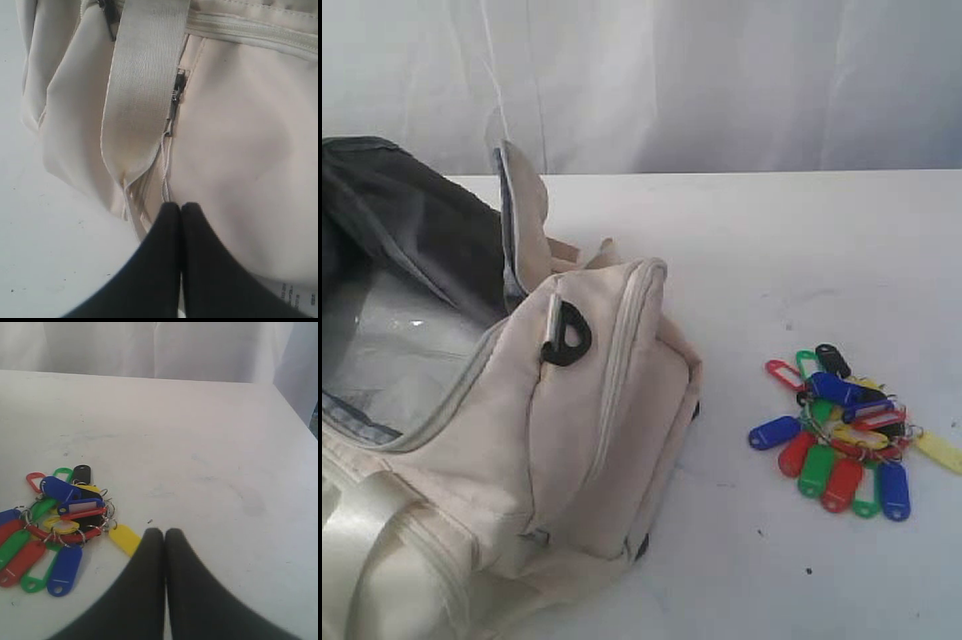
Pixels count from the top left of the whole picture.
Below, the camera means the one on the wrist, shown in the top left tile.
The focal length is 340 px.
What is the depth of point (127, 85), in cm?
19.7
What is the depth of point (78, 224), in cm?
25.0
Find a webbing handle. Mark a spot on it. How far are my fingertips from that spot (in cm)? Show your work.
Where the fingertips would meet: at (180, 226), depth ≈ 12.0 cm
Webbing handle: at (143, 75), depth ≈ 19.7 cm
Forward = object depth − fingertip depth = 19.7 − 12.0 = 7.7 cm
Right of the fingertips ≈ -2.1 cm
Down from the fingertips ≈ -6.7 cm
Total distance = √(forward² + right² + down²) = √(7.7² + (-2.1)² + (-6.7)²) = 10.4 cm
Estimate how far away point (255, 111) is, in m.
0.190
